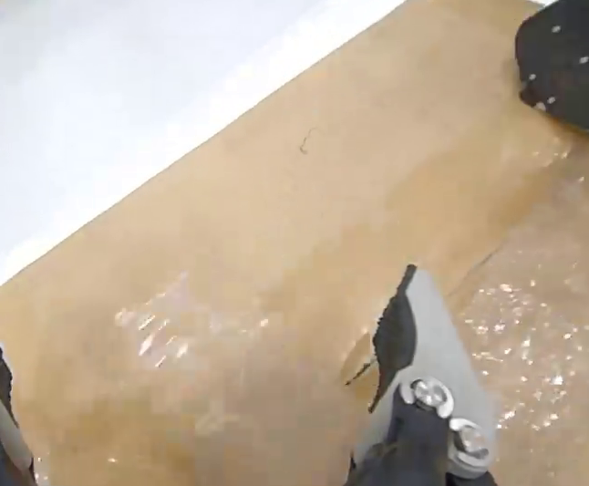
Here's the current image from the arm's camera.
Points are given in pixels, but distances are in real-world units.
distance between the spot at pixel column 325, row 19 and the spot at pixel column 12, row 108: 148 cm
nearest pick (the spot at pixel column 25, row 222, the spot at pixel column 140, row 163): the spot at pixel column 140, row 163
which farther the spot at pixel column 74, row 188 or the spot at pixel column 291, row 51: the spot at pixel column 74, row 188
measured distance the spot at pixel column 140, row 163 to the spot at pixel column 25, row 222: 104 cm
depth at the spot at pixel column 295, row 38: 50 cm
